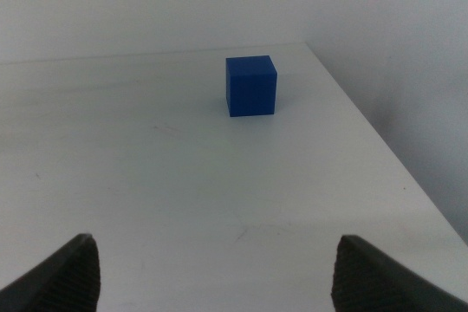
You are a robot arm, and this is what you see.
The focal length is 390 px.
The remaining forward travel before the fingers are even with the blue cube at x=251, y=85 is 327 millimetres.
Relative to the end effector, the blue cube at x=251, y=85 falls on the right.
